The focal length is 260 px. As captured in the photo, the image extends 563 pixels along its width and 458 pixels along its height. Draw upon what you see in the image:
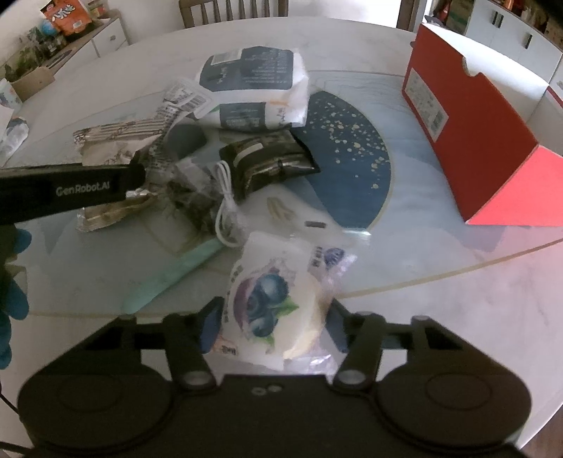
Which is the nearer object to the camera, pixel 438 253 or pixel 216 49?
pixel 438 253

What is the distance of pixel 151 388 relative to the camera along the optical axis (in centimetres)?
4.8

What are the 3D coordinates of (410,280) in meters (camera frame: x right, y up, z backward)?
(0.100, -0.030, -0.171)

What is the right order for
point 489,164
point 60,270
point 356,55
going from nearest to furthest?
point 489,164, point 60,270, point 356,55

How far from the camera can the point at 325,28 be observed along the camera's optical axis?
34.1 centimetres

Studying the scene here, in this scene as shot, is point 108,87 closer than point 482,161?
No

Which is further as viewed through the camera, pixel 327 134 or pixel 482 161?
pixel 327 134

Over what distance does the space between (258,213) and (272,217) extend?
0.01 metres

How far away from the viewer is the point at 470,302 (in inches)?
6.23

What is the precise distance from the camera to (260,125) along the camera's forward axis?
21.3cm

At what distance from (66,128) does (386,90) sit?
1.539 feet

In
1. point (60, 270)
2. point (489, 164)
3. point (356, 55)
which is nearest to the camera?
point (489, 164)

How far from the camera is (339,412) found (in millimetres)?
45

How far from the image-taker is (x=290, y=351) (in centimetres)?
11.0

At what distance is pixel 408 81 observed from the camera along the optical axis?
0.741ft

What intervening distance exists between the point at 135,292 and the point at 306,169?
159 mm

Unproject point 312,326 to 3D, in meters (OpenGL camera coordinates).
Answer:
(0.018, -0.039, -0.112)

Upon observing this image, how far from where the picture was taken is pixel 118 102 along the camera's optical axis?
0.30 m

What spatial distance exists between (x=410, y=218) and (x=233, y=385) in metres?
0.19

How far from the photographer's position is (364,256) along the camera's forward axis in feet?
0.60

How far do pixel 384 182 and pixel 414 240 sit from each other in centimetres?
5.6

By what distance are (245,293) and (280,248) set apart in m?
0.03

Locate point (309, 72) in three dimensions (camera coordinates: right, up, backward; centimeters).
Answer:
(4.6, 20.8, -27.8)
